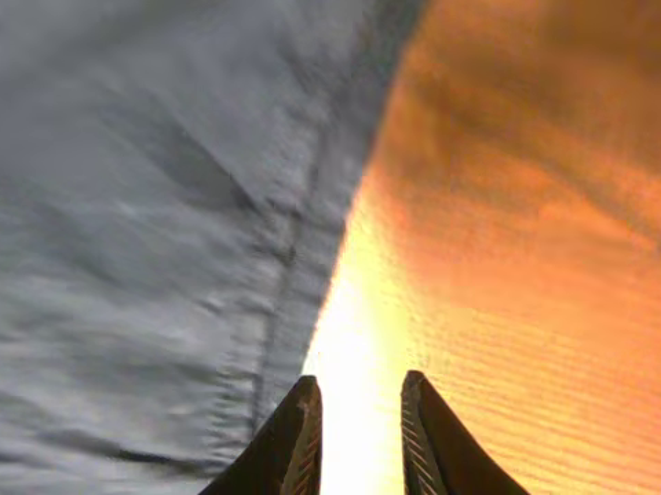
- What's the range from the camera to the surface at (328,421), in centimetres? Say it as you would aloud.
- seventeen centimetres
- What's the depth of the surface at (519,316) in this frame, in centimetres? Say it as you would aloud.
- sixteen centimetres
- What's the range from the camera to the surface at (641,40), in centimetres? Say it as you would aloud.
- thirteen centimetres
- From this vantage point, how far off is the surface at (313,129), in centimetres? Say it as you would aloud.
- fifteen centimetres
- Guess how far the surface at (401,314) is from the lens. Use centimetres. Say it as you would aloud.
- sixteen centimetres
